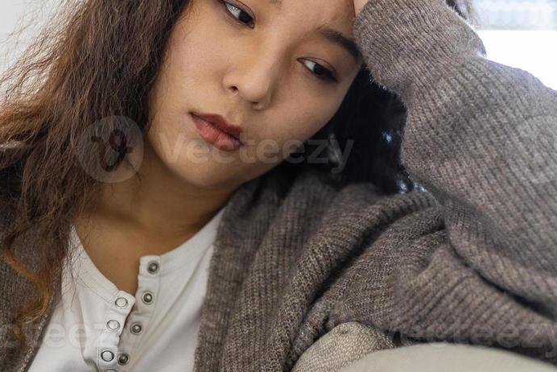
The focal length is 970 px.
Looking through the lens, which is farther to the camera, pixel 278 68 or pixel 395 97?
pixel 395 97

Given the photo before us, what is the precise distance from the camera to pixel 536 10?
2.75 meters

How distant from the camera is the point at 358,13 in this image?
3.45 ft

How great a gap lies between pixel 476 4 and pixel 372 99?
156cm

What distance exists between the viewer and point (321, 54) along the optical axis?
107 centimetres

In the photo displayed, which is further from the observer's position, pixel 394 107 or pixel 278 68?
pixel 394 107

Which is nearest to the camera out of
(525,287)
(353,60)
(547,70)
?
(525,287)

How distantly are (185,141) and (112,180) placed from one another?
13 centimetres

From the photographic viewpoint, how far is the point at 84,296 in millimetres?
1090

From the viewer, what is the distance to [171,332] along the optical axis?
1125 mm

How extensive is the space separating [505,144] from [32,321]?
0.51 m

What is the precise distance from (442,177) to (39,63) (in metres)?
0.56

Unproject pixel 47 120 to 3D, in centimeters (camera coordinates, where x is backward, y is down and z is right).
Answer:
(-118, -8, -27)

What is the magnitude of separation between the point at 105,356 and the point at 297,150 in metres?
0.35

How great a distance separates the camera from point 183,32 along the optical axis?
1092mm

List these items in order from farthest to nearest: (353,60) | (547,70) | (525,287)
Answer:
(547,70) > (353,60) > (525,287)

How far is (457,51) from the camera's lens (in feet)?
3.26

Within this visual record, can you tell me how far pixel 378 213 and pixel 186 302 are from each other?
24 cm

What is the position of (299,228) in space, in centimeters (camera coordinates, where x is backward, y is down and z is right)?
(-115, 5, 3)

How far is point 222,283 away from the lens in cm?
111

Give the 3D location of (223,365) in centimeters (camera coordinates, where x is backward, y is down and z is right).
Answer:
(-105, 19, -6)

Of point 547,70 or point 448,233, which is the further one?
point 547,70

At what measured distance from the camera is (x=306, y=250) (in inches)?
42.6
